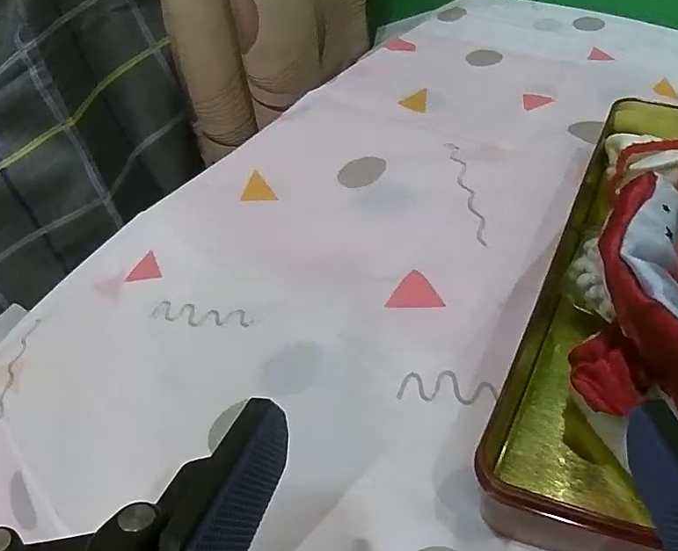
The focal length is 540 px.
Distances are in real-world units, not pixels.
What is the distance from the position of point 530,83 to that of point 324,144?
0.538 feet

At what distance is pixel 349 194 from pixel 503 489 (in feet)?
0.706

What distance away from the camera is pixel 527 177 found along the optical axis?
0.301 metres

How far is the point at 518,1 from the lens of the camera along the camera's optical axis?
498 mm

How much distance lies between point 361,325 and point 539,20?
377mm

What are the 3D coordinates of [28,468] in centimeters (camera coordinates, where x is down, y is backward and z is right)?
(9.9, -23.9, -16.9)

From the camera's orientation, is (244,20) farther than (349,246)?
Yes

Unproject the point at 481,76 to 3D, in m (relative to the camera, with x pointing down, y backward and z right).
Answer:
(-0.158, -0.398, 0.108)

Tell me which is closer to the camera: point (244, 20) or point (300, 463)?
point (300, 463)

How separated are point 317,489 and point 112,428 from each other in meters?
0.113

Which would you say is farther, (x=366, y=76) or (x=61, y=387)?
(x=366, y=76)

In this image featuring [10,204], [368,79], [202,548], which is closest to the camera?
[202,548]

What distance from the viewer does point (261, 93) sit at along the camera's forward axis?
49.8 cm

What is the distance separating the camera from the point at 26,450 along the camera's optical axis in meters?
0.247

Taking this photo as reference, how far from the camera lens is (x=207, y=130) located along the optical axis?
53.3 centimetres

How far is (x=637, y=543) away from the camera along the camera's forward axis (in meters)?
0.127

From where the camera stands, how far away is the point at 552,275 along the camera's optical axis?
19.6 centimetres

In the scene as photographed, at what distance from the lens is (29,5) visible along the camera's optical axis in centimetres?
50.2

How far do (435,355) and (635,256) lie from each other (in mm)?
105

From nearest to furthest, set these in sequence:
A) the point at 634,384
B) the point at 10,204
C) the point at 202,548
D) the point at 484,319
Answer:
the point at 202,548, the point at 634,384, the point at 484,319, the point at 10,204

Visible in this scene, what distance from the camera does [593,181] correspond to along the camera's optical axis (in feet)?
0.734

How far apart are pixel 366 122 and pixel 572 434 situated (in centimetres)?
26.4

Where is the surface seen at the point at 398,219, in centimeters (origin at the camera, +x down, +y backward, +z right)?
(-3.1, -30.1, 3.3)
